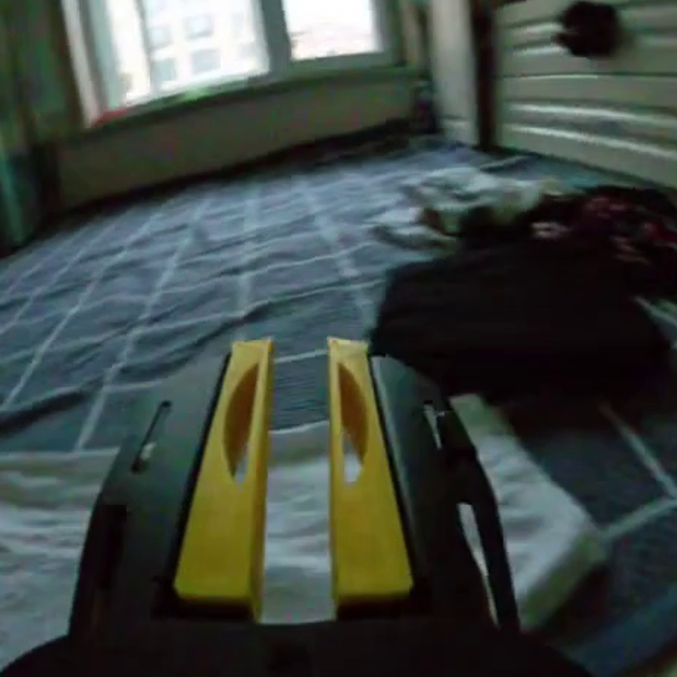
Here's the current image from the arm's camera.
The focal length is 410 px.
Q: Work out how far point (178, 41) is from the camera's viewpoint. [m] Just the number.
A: 2.11
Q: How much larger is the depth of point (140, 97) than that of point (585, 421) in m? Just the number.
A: 1.80
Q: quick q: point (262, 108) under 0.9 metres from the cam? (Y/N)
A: N.
